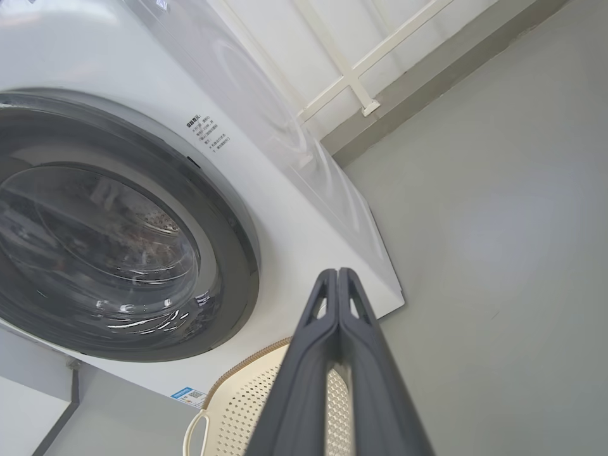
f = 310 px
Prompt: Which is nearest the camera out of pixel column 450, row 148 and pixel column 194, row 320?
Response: The closer one is pixel column 194, row 320.

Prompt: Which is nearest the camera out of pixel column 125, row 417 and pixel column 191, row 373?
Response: The closer one is pixel column 191, row 373.

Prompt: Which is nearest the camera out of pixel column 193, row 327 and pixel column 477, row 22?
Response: The closer one is pixel column 193, row 327.

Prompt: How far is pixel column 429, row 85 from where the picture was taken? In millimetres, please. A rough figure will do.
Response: The camera is 1026 mm from pixel column 429, row 85.

